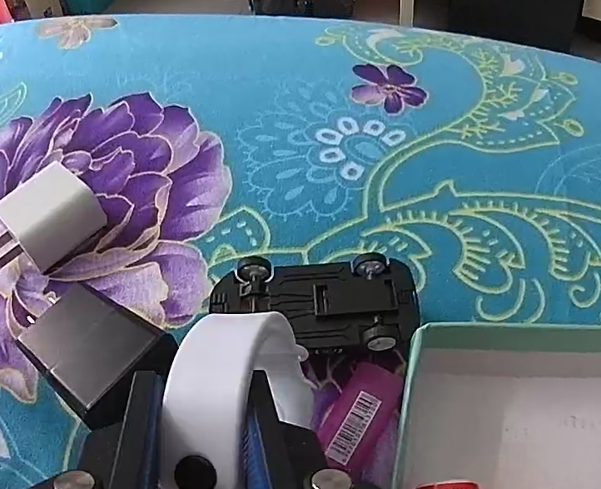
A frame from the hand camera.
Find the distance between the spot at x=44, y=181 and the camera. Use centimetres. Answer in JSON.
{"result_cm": 22.4}
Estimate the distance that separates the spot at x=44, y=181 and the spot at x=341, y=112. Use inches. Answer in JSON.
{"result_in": 6.3}
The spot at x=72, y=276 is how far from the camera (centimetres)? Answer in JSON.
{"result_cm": 21.7}
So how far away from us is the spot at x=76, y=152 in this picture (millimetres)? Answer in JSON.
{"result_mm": 269}
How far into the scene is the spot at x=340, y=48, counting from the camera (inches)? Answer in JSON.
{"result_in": 12.1}
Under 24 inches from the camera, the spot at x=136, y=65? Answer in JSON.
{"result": true}
